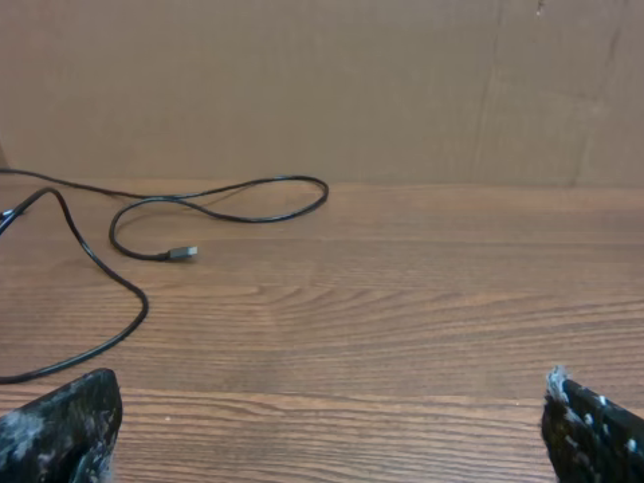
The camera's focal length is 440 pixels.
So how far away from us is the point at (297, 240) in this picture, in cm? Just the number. 47.8
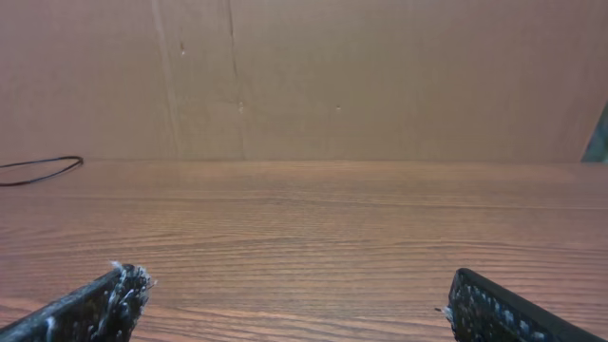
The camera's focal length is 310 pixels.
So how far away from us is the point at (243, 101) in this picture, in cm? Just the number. 60.5
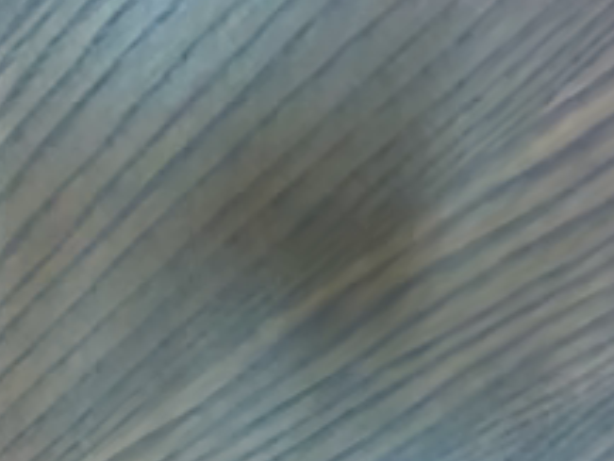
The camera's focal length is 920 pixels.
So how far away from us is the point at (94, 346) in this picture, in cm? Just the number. 26.4
